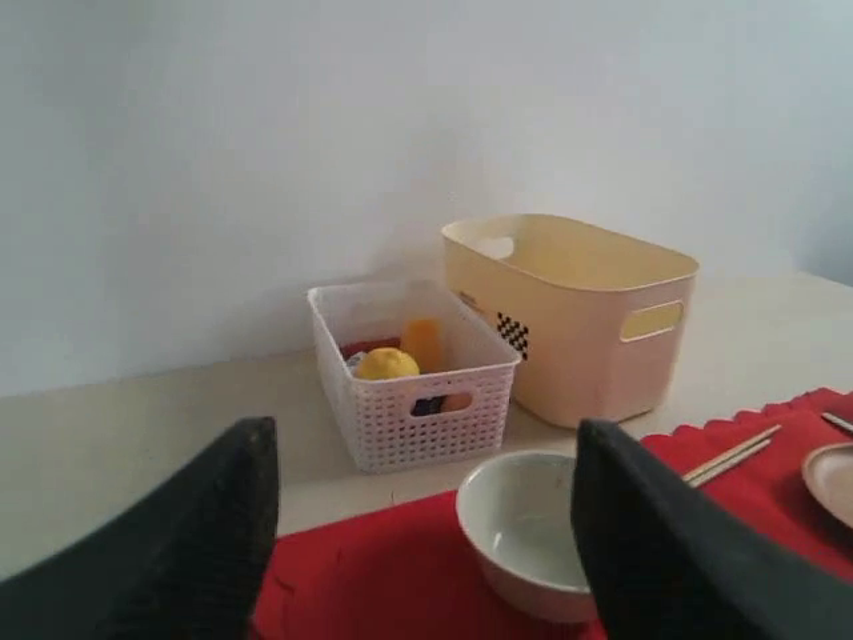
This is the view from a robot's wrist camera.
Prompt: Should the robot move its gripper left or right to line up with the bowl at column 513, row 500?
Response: right

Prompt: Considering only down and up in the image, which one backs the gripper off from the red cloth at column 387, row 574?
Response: up

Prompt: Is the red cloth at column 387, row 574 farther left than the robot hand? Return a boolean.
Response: true

